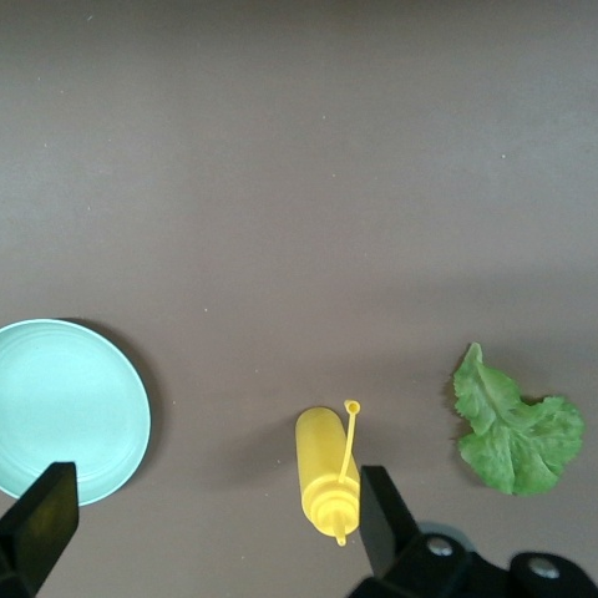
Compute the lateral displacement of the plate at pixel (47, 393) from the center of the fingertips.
19.8 centimetres left.
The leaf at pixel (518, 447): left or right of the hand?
Right.
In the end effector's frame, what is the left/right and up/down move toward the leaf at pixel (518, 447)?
27.6 centimetres right, then 12.2 centimetres down.
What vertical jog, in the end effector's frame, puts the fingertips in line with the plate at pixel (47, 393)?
7.2 centimetres down.
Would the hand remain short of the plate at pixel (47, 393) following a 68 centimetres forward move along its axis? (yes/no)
No.
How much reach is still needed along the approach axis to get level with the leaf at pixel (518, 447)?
About 29.7 centimetres.
